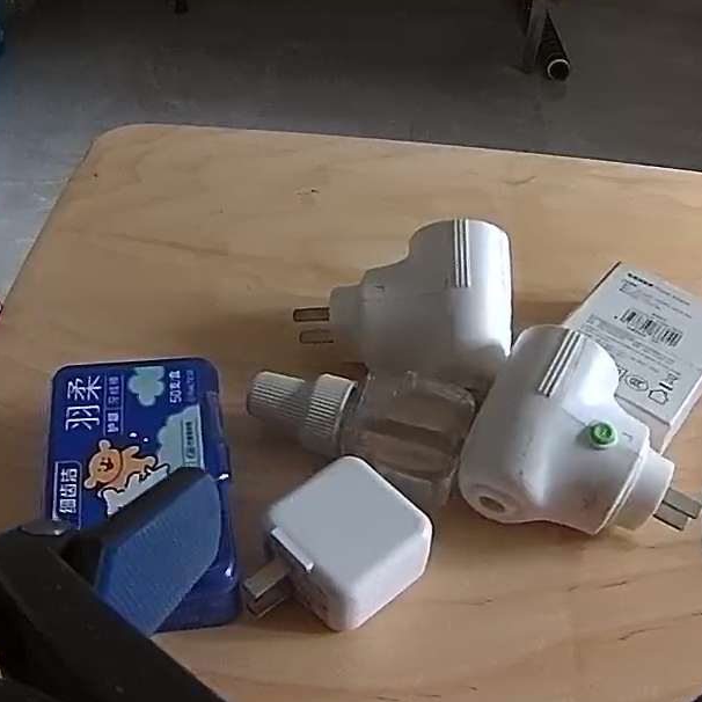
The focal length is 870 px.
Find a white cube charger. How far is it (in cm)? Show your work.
Pixel: (351, 542)
Opposite edges: (284, 497), (378, 610)
Span in the image = sqrt((378 - 284)^2 + (610 - 497)^2) = 147 px
Physical span ≈ 4.3 cm
Distance from the camera = focal length * physical span / span in the image = 870 * 4.3 / 147 = 25.4 cm
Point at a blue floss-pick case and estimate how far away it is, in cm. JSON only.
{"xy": [129, 441], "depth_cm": 24.9}
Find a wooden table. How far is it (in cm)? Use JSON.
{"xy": [239, 210], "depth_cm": 39.6}
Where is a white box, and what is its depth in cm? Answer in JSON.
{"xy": [652, 343], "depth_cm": 32.3}
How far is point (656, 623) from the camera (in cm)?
25.9
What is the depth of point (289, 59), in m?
1.297
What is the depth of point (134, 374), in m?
0.268
